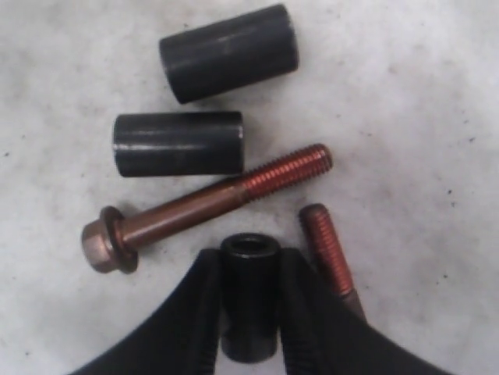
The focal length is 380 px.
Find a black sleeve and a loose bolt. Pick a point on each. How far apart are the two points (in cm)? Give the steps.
Black sleeve: pixel (249, 305), depth: about 10.8 cm
Loose bolt: pixel (203, 206), depth: about 10.9 cm
Gap across the image: about 3.1 cm
Depth gap = 10.9 - 10.8 = 0.1 cm
Distance = sqrt(gap across the image^2 + depth gap^2) = sqrt(3.1^2 + 0.1^2) = 3.1 cm
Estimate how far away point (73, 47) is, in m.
0.11
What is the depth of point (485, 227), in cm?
12.5
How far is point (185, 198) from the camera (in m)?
0.11
